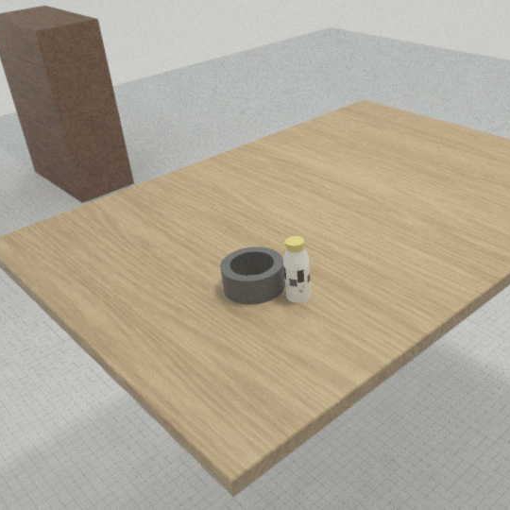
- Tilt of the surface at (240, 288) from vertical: 0 degrees
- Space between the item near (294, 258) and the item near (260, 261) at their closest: 0.4 in
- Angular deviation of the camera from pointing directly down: 58 degrees
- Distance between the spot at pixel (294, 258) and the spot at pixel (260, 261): 4.8 in
